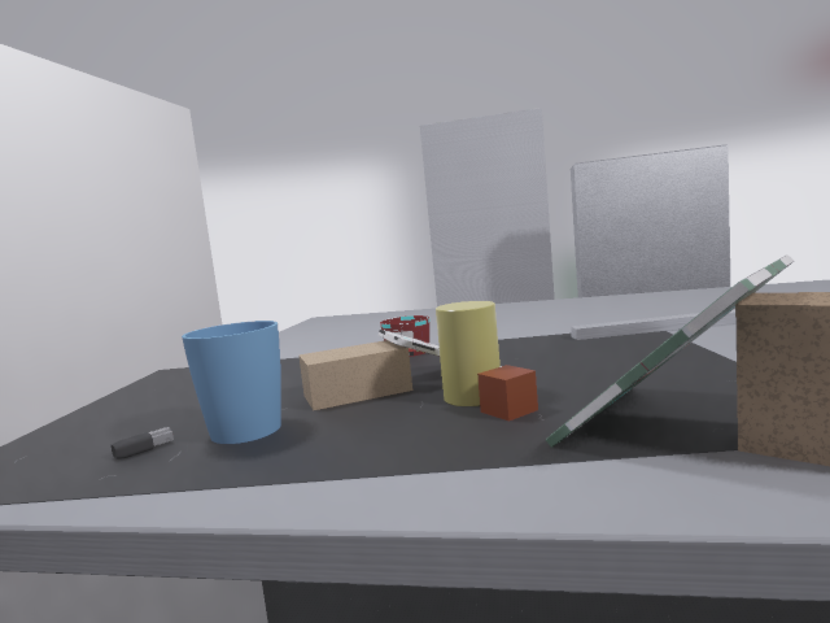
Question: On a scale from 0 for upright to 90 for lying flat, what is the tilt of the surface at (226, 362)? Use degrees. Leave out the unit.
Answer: 5

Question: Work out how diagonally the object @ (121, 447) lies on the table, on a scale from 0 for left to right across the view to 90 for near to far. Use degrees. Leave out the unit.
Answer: 44

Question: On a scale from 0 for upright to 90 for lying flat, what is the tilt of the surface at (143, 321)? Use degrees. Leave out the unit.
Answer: 0

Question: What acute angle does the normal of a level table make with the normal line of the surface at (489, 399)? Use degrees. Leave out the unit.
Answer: 90

